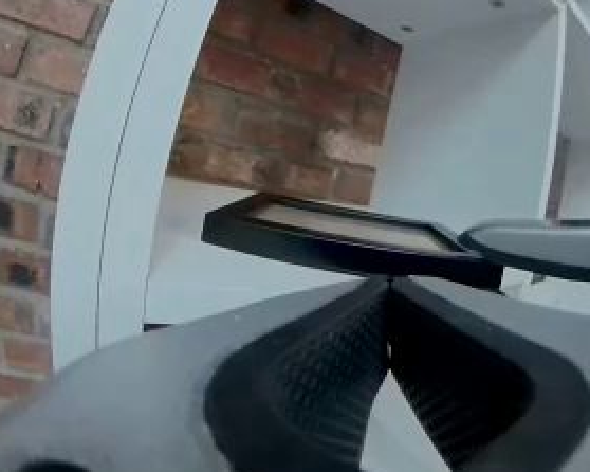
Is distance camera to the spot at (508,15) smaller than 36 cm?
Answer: Yes
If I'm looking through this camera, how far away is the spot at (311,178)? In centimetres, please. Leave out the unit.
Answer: 46.5
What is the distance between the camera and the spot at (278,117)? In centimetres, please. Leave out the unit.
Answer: 41.6
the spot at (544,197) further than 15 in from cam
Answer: No
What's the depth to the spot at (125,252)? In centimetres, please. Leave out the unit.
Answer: 10.8
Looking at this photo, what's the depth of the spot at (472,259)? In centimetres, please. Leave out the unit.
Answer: 15.9
